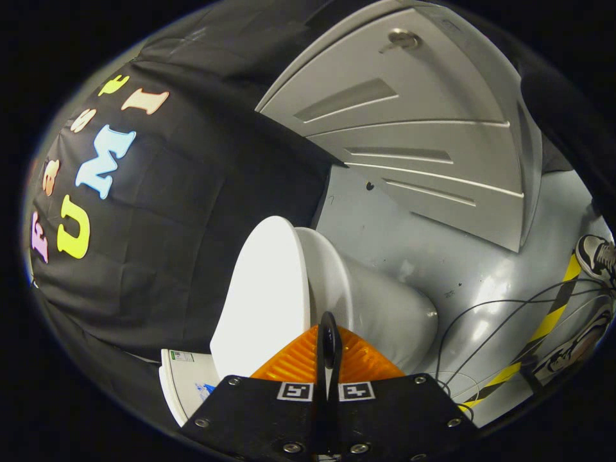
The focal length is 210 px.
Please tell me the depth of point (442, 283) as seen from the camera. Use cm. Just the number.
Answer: 45.5
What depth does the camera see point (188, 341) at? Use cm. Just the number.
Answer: 82.5
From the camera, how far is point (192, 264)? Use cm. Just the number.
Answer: 83.7
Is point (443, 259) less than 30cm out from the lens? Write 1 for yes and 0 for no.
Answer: 0
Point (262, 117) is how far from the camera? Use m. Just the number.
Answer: 0.876
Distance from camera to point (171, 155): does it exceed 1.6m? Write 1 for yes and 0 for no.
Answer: 0
